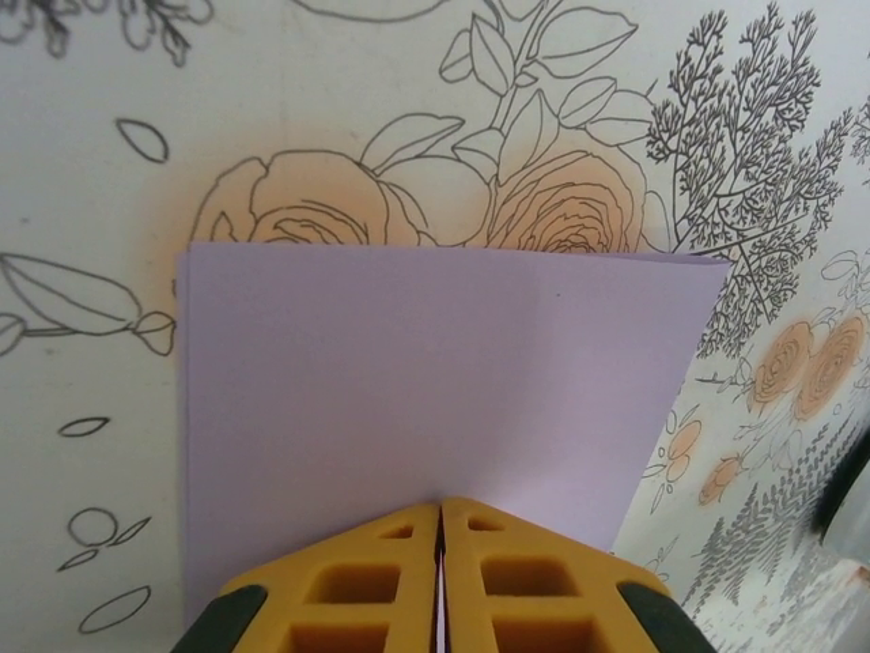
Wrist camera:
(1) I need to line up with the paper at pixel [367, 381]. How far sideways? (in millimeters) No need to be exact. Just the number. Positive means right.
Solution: -10
